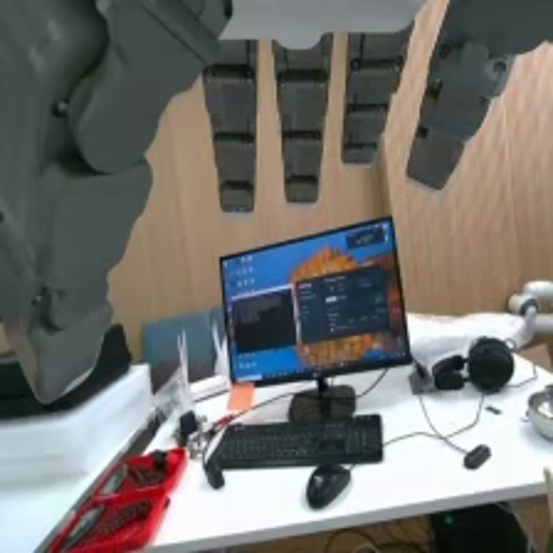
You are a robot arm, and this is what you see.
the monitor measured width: 20.6 in.
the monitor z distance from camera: 40.1 in.
